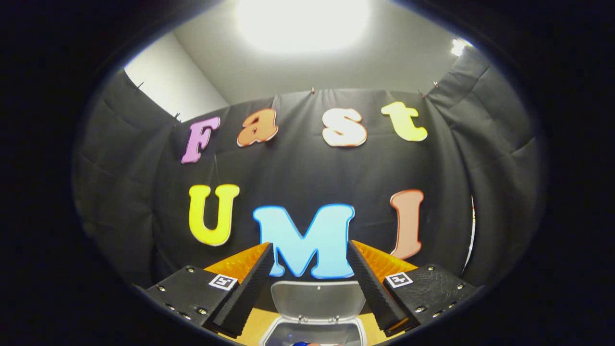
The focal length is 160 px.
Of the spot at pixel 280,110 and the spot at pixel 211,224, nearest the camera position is the spot at pixel 211,224.
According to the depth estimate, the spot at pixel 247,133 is 660 millimetres from the camera.
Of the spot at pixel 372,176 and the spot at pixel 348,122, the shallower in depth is the spot at pixel 372,176.
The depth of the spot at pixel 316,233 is 439 millimetres.
